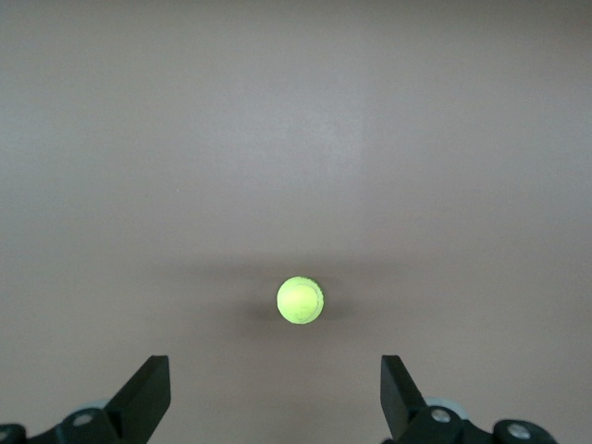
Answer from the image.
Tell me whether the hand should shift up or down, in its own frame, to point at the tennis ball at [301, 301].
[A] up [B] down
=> B
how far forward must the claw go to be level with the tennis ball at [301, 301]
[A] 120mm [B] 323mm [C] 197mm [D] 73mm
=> B
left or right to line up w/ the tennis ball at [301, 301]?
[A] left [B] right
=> B
